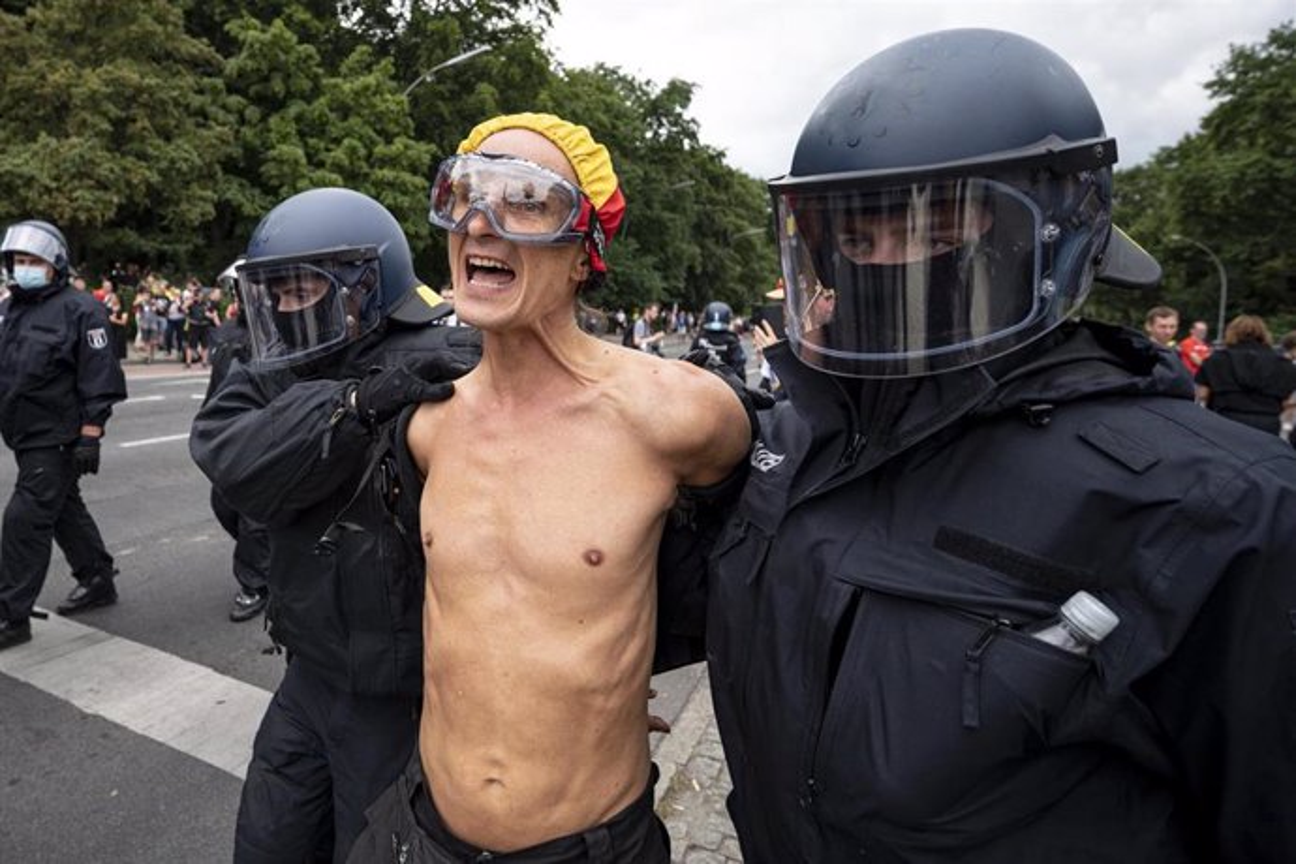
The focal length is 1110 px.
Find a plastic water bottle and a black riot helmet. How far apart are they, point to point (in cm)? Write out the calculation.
Plastic water bottle: pixel (1079, 624), depth ≈ 87.0 cm
Black riot helmet: pixel (947, 207), depth ≈ 95.9 cm
Difference in the image plane ≈ 35.4 cm
Depth difference = 95.9 − 87.0 = 8.9 cm
Total distance = √(difference in the image plane² + depth difference²) = √(35.4² + 8.9²) = 36.5 cm
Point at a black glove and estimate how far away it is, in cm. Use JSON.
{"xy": [402, 389], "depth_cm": 129.1}
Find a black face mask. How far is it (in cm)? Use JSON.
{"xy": [896, 307], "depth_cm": 99.0}
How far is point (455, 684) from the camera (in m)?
1.19
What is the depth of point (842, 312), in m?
1.02
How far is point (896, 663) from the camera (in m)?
0.94
